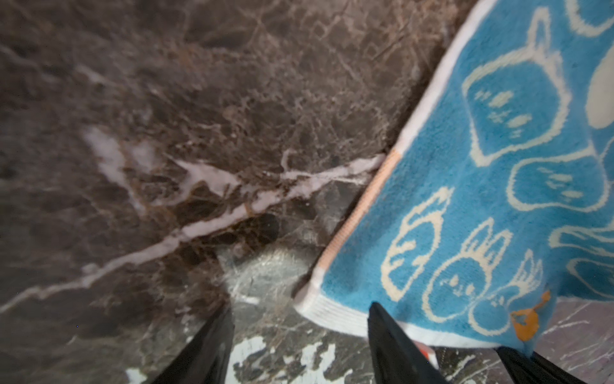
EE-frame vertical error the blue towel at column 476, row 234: up by 1 cm
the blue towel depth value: 12 cm
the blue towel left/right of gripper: right
